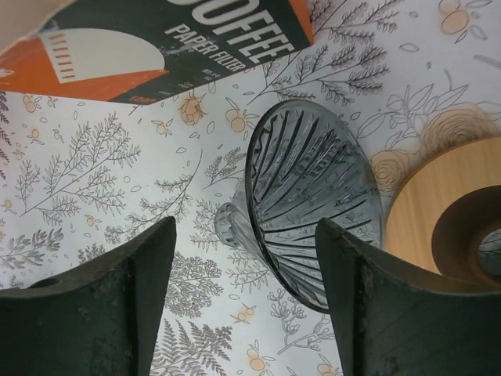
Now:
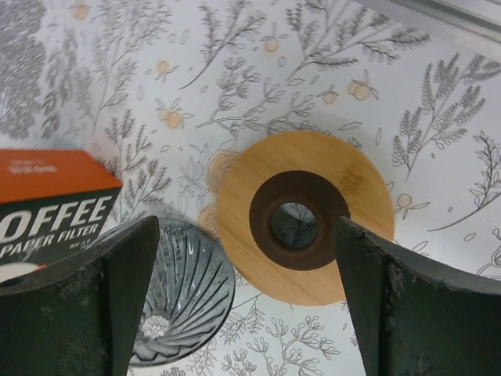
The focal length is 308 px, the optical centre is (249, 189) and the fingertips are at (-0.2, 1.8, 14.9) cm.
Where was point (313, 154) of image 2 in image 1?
out of view
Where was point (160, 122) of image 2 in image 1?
[434, 11]
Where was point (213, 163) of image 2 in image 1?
[453, 113]
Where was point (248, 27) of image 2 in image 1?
out of view
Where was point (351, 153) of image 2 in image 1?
out of view
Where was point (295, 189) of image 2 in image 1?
out of view
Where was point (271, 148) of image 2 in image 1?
out of view
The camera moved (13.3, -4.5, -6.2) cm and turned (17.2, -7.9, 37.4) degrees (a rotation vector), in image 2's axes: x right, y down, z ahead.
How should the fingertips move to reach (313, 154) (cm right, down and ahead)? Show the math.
Same point in image 1: out of view, so can't triangulate
Depth by eye: about 19.8 cm
Right of the camera = (x - centre x) * depth / focal length = (313 - 249) * 19.8 / 308 = 4.1 cm
Down from the camera = (y - centre y) * depth / focal length = (154 - 189) * 19.8 / 308 = -2.2 cm
Offset = (right, down, depth) - fingertips = (4.1, -2.2, 19.8) - (-0.2, 1.8, 14.9) = (4.3, -4.0, 4.9) cm
Would closing now pinch that exact spot? no
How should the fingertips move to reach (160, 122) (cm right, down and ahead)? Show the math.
Same point in image 1: (434, 11)
Lens distortion: small
Corrected for the turn = (434, 11) rotated by (-17.2, 7.9, -37.4) degrees = (349, 30)
Shift in x = 349 - 160 = 189 px
Pixels from centre = 349 - 249 = 100 px
Depth = (focal length * move right - pixels from centre * move ahead) / shift = (308 * 13.3 - 100 * (-6.2)) / 189 = (4096.4 - (-620)) / 189 = 4716.4 / 189 = 25.0 cm
Right of the camera = (x - centre x) * depth / focal length = (160 - 249) * 25.0 / 308 = -7.2 cm
Down from the camera = (y - centre y) * depth / focal length = (122 - 189) * 25.0 / 308 = -5.4 cm
Offset = (right, down, depth) - fingertips = (-7.2, -5.4, 25.0) - (-0.2, 1.8, 14.9) = (-7.0, -7.2, 10.1) cm
Would closing now pinch that exact spot? no
